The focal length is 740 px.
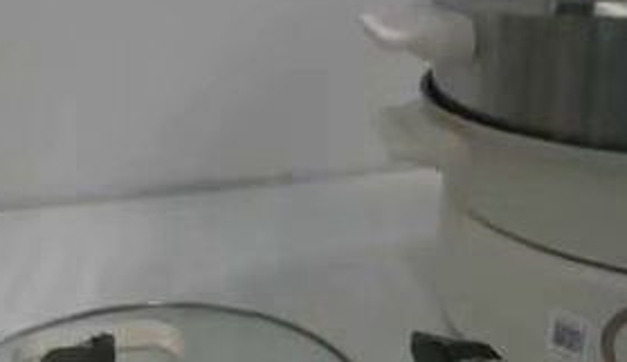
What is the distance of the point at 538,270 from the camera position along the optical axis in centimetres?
36.8

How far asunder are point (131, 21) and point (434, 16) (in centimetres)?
36.7

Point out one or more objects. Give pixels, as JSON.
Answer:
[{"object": "glass", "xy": [221, 349]}]

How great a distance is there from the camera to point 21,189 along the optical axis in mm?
697

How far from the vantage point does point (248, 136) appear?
71.1cm

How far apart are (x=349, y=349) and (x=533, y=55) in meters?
0.213

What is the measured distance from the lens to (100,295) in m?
0.533

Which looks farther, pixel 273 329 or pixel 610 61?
pixel 273 329

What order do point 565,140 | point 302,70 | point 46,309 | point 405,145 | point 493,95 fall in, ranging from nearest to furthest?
point 565,140 → point 493,95 → point 405,145 → point 46,309 → point 302,70

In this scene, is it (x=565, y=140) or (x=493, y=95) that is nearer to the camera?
(x=565, y=140)

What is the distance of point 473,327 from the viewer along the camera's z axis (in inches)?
16.67

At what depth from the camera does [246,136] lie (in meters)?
0.711

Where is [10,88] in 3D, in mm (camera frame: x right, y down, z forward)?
(-284, -86, 662)

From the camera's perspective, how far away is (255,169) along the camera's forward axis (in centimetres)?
72.4

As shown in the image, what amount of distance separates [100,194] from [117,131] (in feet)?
0.220

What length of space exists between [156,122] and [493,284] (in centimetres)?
39.9

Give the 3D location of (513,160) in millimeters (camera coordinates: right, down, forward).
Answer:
(92, -10, 358)

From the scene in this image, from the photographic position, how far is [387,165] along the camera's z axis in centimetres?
73.7
